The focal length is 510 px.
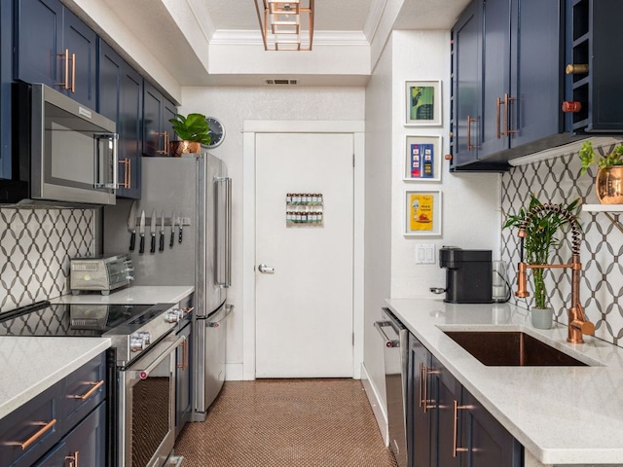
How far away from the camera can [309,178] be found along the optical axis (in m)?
4.22

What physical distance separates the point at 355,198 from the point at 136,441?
102 inches

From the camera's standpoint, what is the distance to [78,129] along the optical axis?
215 centimetres

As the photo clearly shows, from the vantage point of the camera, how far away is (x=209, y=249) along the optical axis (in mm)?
3449

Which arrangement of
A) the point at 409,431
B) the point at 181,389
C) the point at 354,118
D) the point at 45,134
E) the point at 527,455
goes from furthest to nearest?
the point at 354,118 → the point at 181,389 → the point at 409,431 → the point at 45,134 → the point at 527,455

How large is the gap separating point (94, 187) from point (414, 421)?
178 centimetres

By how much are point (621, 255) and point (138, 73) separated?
2.79 metres

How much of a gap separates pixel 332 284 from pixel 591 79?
2995 mm

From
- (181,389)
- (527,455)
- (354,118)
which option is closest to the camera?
(527,455)

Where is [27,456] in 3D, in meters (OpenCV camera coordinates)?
(-0.77, 0.60, 1.39)

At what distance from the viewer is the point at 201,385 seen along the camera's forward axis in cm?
337

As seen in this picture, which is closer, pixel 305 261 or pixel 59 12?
pixel 59 12

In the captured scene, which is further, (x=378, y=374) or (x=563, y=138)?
(x=378, y=374)

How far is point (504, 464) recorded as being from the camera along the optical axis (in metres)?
1.23

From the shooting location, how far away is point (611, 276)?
1861mm

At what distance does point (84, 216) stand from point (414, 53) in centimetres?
221

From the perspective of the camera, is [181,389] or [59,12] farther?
[181,389]

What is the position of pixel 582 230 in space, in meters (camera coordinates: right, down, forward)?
(1.08, -0.01, 2.06)

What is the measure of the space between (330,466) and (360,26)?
115 inches

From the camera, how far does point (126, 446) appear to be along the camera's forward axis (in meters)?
2.05

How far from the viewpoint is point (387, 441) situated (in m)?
3.03

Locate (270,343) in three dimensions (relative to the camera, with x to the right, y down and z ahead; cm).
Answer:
(-34, 91, 424)

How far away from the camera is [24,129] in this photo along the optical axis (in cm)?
181
